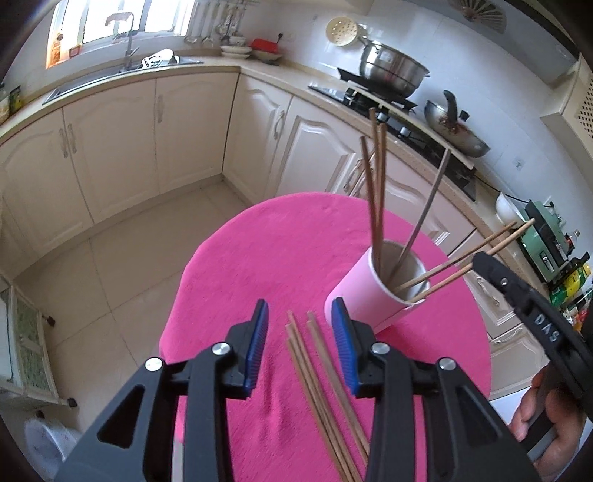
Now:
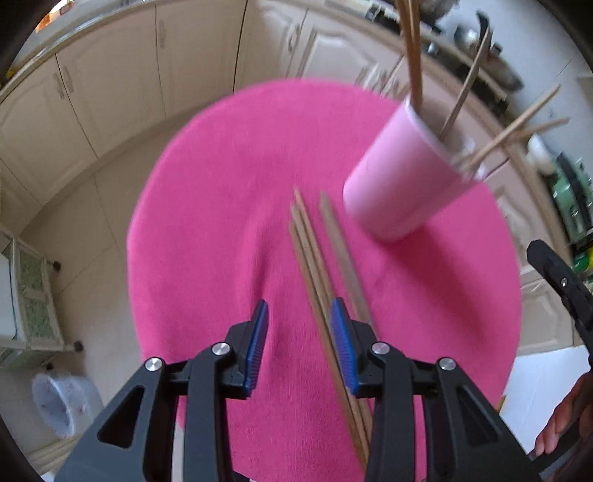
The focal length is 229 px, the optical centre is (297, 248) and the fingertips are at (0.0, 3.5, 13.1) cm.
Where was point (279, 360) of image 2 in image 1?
[285, 429]
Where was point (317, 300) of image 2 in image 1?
[309, 391]
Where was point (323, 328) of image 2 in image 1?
[314, 410]
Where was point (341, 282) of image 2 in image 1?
[325, 377]
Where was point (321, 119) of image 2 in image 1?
[306, 240]
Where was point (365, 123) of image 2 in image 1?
[342, 237]
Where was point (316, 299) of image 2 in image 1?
[308, 391]
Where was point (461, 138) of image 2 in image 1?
[415, 265]
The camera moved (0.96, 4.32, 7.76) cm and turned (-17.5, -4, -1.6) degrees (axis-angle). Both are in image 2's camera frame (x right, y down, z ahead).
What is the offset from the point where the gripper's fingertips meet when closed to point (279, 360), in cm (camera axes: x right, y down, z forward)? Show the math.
Match in image 1: (285, 429)
Lens distortion: too large to triangulate
Depth ≈ 14.4 cm
Right of the camera ≈ -1.2 cm
Down from the camera ≈ 7.7 cm
From the fingertips = (right, down, depth) - fingertips = (-1.2, 7.7, 14.4) - (0.0, 3.5, 13.1) = (-1.2, 4.2, 1.3) cm
Between the fingers? no
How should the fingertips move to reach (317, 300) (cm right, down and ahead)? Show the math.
Match in image 1: (309, 391)
Lens distortion: too large to triangulate
Depth ≈ 16.5 cm
Right of the camera = (x - centre x) * depth / focal length = (317 - 297) * 16.5 / 229 = 1.4 cm
Down from the camera = (y - centre y) * depth / focal length = (300 - 248) * 16.5 / 229 = 3.7 cm
From the fingertips = (right, down, depth) - fingertips = (1.4, 3.7, 16.5) - (0.0, 3.5, 13.1) = (1.4, 0.2, 3.4) cm
Between the fingers? no
